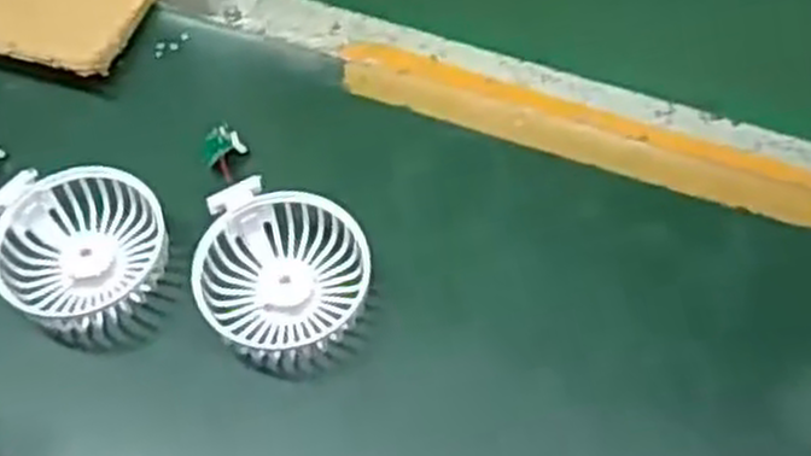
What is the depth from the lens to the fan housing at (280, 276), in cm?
51.3
